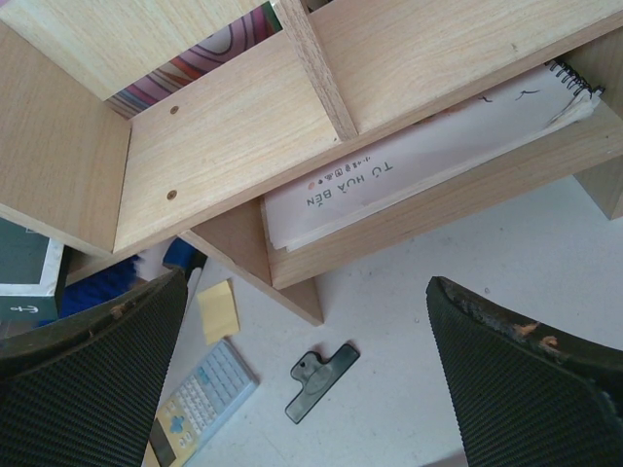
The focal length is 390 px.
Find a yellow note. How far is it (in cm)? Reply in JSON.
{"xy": [219, 316], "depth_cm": 51.3}
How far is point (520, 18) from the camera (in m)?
0.212
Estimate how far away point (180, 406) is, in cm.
46.3
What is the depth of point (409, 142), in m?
0.340
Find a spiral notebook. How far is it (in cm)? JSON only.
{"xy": [548, 97], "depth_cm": 30.2}
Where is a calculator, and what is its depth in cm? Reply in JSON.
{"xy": [215, 389], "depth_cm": 45.3}
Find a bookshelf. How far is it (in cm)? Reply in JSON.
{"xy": [373, 65], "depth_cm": 24.4}
